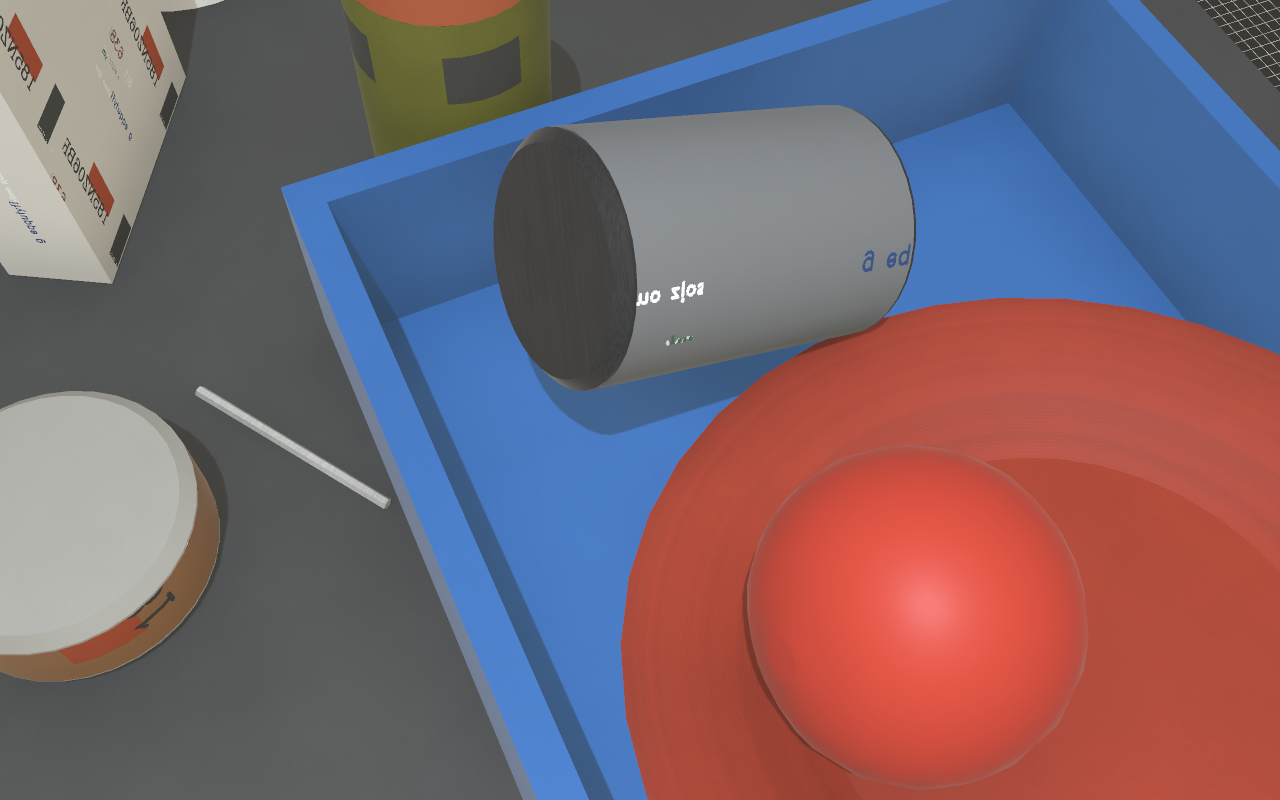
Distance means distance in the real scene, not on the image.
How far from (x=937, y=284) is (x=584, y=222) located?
0.184 m

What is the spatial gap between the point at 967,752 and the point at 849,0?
36.2 centimetres

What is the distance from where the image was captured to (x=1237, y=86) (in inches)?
20.00

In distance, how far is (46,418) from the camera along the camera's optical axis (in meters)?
0.365

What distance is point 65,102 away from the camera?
385 mm

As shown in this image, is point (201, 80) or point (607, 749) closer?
point (607, 749)

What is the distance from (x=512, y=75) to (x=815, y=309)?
120mm

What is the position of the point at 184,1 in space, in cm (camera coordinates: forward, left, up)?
(49.7, 19.0, 16.6)

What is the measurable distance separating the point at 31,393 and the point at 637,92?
23.1 centimetres

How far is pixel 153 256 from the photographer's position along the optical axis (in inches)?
17.26

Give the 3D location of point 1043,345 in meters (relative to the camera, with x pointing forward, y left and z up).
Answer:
(0.386, -0.131, 0.018)

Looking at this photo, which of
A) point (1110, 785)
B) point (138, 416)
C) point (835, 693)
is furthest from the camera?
point (138, 416)

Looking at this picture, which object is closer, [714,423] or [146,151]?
[714,423]

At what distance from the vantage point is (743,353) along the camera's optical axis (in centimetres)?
35.3

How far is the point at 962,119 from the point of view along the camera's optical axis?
487 millimetres

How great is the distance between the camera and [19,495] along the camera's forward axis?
0.352m

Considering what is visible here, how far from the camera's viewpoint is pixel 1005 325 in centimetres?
39.0
